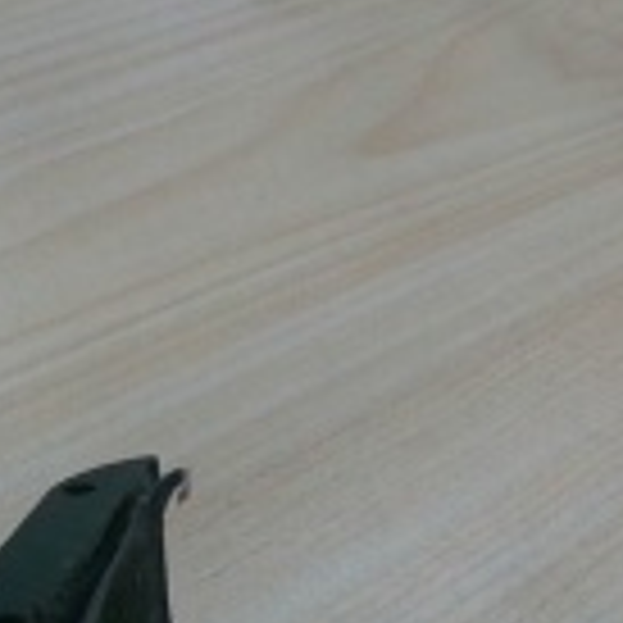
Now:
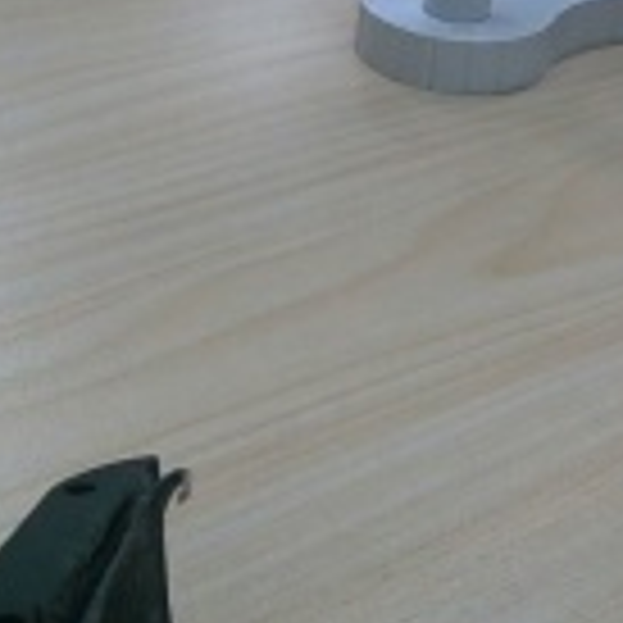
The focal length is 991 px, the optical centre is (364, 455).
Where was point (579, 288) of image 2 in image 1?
[458, 166]
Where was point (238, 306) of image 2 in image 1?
[70, 200]
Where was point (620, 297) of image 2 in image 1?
[502, 175]
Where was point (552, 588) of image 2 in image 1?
[419, 505]
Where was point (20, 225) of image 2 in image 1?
out of view
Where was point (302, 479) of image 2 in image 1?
[139, 396]
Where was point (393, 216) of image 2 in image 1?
[251, 90]
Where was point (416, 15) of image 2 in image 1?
out of view
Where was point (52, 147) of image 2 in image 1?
out of view
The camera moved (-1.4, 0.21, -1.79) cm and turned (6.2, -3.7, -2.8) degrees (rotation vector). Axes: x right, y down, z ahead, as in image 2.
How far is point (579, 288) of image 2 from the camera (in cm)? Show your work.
Same point in image 1: (458, 166)
Lens distortion: small
Corrected for the turn = (458, 166) rotated by (-6.2, 3.7, 2.8) degrees = (531, 284)
Shift in x = 531 - 579 = -48 px
Pixels from centre = 531 - 364 = 167 px
Depth = (focal length * move right - pixels from centre * move ahead) / shift = (991 * (-1.4) - 167 * (-1.79)) / (-48) = (-1387.4 - (-298.93)) / (-48) = -1088.47 / (-48) = 22.7 cm
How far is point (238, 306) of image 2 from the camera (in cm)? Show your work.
Same point in image 1: (70, 200)
Lens distortion: small
Corrected for the turn = (70, 200) rotated by (-6.2, 3.7, 2.8) degrees = (154, 303)
Shift in x = 154 - 238 = -84 px
Pixels from centre = 154 - 364 = -210 px
Depth = (focal length * move right - pixels from centre * move ahead) / shift = (991 * (-1.4) - (-210) * (-1.79)) / (-84) = (-1387.4 - 375.9) / (-84) = -1763.3 / (-84) = 21.0 cm
